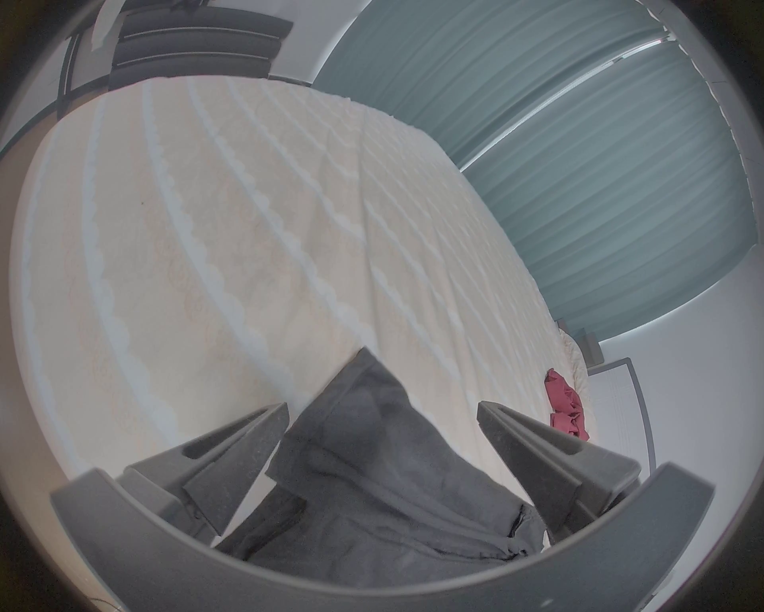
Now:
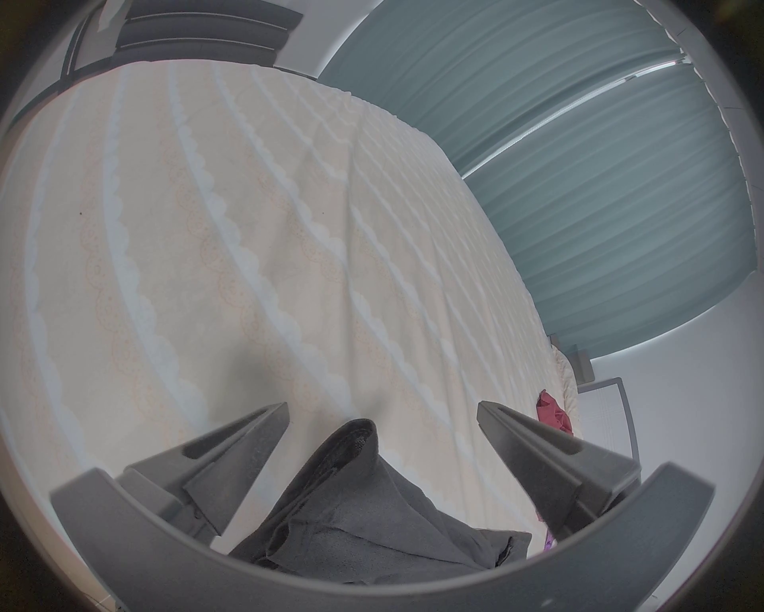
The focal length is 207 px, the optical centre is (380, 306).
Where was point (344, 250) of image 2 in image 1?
[363, 234]
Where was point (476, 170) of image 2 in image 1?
[475, 161]
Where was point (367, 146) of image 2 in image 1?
[371, 147]
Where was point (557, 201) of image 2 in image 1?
[555, 186]
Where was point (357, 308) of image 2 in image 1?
[377, 278]
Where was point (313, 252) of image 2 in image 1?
[339, 235]
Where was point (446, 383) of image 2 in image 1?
[454, 345]
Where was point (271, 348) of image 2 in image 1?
[315, 304]
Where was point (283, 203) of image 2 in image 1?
[312, 198]
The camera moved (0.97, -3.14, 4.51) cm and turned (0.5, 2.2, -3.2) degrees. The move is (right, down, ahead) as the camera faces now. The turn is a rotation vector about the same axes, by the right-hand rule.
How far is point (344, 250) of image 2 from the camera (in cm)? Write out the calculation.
In image 1: (363, 234)
Lens distortion: small
Without the rotation = (363, 234) rotated by (-0.5, -2.2, 3.2) degrees = (359, 235)
Shift in x = 359 - 344 = 15 px
Pixels from centre = 359 - 380 = -21 px
Depth = (focal length * move right - pixels from centre * move ahead) / shift = (207 * 0.97 - (-21) * 4.51) / 15 = (200.79 - (-94.71)) / 15 = 295.5 / 15 = 19.7 cm
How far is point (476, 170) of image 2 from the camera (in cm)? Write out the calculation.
In image 1: (475, 161)
Lens distortion: too large to triangulate
Estimated depth: about 113.8 cm
